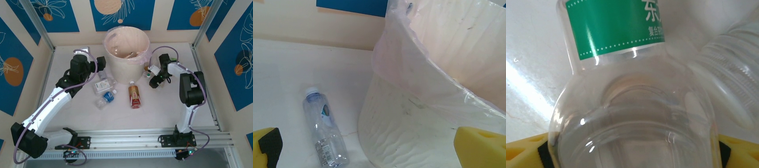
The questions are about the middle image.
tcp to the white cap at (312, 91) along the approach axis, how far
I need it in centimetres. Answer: 26 centimetres
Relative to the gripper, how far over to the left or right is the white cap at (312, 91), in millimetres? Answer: 122 millimetres to the left
